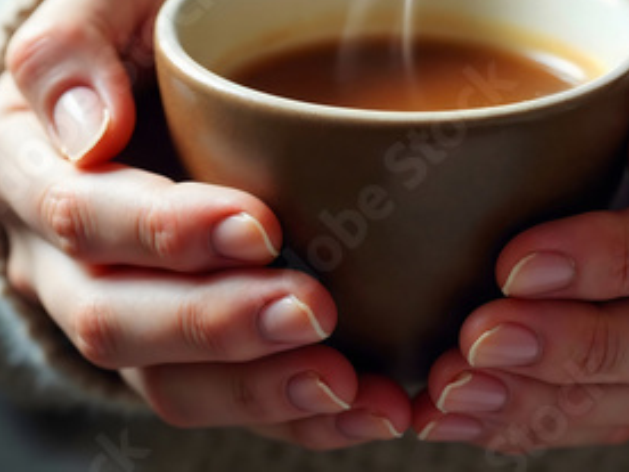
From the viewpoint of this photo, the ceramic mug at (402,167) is 27 cm away.
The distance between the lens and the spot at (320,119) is 26 cm.
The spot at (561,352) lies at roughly 30 cm from the camera.
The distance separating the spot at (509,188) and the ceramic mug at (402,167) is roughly 2 cm.
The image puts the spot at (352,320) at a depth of 29 cm.
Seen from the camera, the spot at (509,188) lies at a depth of 28 cm.
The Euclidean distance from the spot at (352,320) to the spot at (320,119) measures 5 cm.
